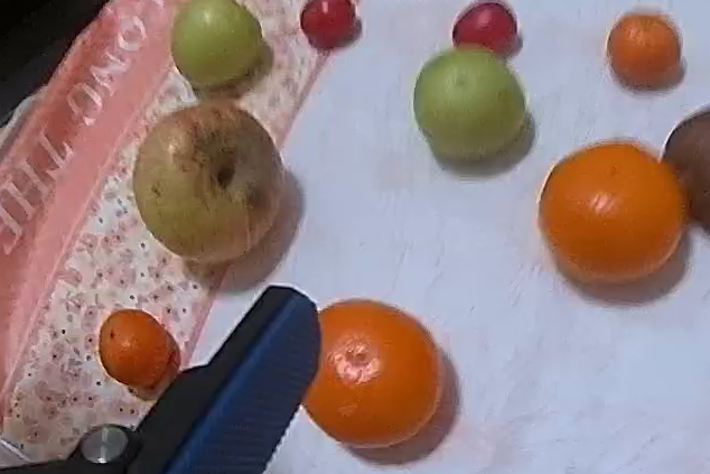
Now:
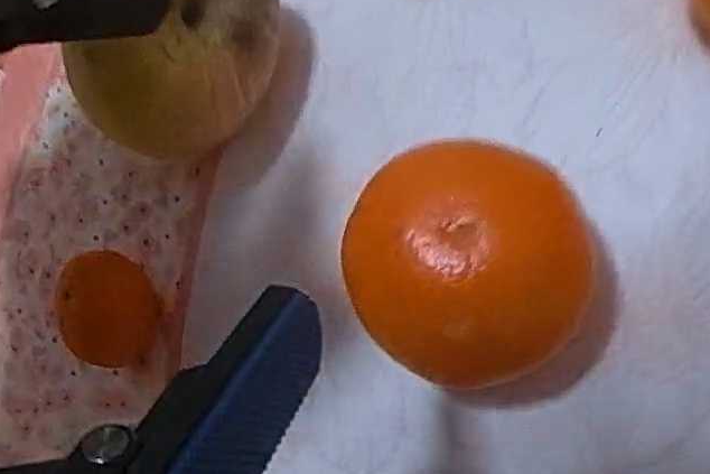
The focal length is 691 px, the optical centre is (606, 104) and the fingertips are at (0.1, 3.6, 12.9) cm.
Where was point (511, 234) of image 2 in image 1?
[389, 365]
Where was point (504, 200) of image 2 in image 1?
[390, 343]
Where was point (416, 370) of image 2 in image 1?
[321, 428]
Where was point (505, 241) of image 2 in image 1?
[384, 368]
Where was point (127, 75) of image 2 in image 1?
[175, 208]
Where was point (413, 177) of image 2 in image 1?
[340, 317]
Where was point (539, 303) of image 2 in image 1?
[398, 408]
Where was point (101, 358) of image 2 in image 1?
[123, 378]
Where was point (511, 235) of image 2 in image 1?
[389, 365]
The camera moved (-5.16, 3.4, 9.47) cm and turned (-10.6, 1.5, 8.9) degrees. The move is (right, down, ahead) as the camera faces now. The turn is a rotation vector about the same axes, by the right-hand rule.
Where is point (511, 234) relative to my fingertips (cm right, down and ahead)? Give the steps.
In image 1: (389, 365)
Lens distortion: too large to triangulate
Depth ≈ 13.9 cm
Right of the camera = (x − centre x) × depth / focal length = (511 − 606) × 13.9 / 691 = -1.9 cm
Down from the camera = (y − centre y) × depth / focal length = (234 − 104) × 13.9 / 691 = 2.6 cm
Offset = (right, down, depth) − fingertips = (-1.9, 2.6, 13.9) − (0.1, 3.6, 12.9) = (-2.0, -1.0, 1.0) cm
Between the fingers? maybe
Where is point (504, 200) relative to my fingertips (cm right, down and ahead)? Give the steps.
In image 1: (390, 343)
Lens distortion: too large to triangulate
Depth ≈ 14.2 cm
Right of the camera = (x − centre x) × depth / focal length = (504 − 606) × 14.2 / 691 = -2.1 cm
Down from the camera = (y − centre y) × depth / focal length = (200 − 104) × 14.2 / 691 = 2.0 cm
Offset = (right, down, depth) − fingertips = (-2.1, 2.0, 14.2) − (0.1, 3.6, 12.9) = (-2.2, -1.6, 1.3) cm
Between the fingers? no
